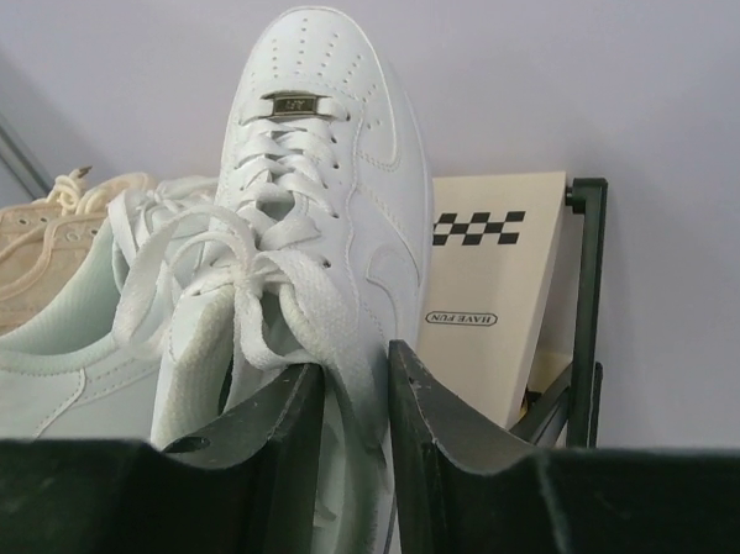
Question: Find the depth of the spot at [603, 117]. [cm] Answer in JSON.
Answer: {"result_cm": 32.3}

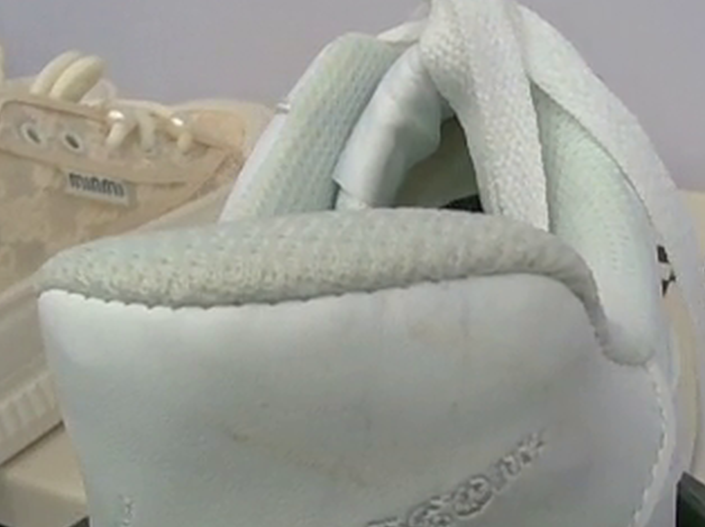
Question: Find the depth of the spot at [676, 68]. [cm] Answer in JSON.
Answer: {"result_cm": 36.2}

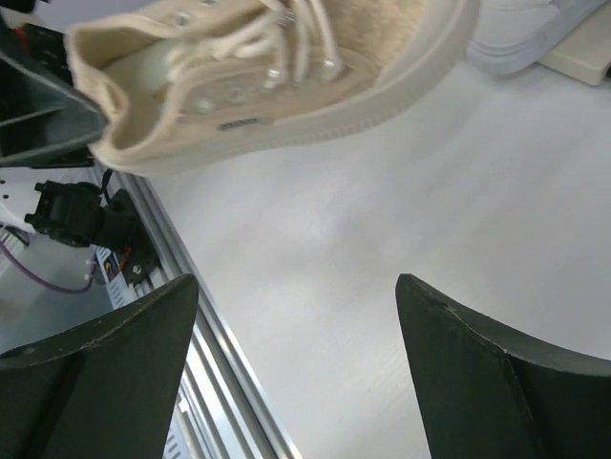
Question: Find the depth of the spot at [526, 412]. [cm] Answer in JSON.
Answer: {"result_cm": 6.5}

